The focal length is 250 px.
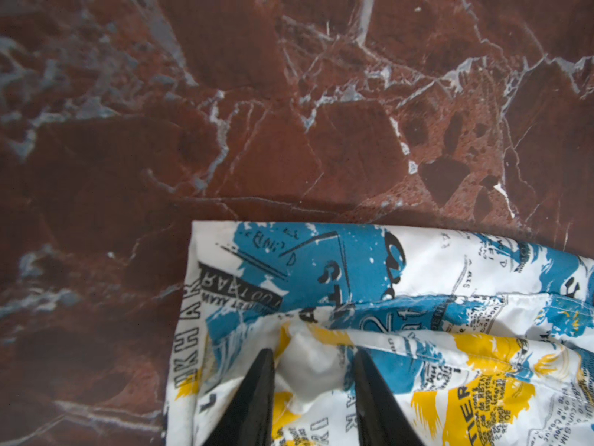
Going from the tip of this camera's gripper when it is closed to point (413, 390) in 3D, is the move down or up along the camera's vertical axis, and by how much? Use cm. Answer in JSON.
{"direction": "down", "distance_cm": 2.0}

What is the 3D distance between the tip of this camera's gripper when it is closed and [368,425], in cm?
2.8

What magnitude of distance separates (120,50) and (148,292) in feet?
0.25

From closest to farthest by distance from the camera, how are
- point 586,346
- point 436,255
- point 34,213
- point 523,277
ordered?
point 34,213 → point 436,255 → point 523,277 → point 586,346

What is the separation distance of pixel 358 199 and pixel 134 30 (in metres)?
0.10

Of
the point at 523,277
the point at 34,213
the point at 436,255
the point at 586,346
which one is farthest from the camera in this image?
the point at 586,346

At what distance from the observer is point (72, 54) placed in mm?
80

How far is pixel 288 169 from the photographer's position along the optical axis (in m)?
0.10

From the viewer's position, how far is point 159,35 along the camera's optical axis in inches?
3.31

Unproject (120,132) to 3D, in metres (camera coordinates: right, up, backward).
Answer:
(-0.057, 0.027, -0.086)

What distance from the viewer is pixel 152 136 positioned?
0.09 meters

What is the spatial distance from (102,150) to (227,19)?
0.06 m

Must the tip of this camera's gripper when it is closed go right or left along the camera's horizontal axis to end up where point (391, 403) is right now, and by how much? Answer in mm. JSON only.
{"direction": "right", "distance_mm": 18}

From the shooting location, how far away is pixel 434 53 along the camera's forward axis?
109mm

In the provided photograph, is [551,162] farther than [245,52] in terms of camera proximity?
Yes

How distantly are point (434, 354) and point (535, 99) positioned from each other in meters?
0.14

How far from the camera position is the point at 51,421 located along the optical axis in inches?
3.81

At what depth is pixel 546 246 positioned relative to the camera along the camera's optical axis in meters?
0.14

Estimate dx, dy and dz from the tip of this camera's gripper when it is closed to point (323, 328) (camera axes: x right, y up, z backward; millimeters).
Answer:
(3, 12, -3)

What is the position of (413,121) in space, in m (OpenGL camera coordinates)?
(0.055, 0.044, -0.112)

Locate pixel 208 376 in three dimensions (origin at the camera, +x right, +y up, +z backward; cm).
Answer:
(-3.1, -5.1, -9.3)

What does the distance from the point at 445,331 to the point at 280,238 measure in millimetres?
114

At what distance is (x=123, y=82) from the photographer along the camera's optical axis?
0.08 m

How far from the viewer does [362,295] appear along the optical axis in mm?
106

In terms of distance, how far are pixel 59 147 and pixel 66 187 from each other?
1.1 cm

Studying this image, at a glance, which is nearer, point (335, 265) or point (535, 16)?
point (335, 265)

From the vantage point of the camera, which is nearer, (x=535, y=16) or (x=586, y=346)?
(x=535, y=16)
